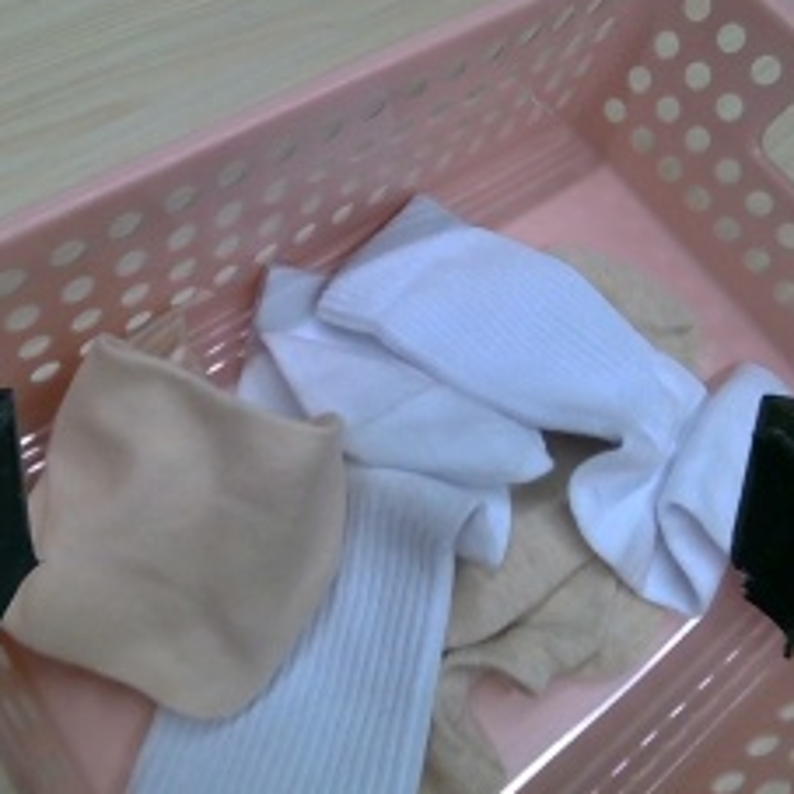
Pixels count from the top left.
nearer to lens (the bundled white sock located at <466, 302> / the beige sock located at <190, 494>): the beige sock
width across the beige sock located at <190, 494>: 8 cm
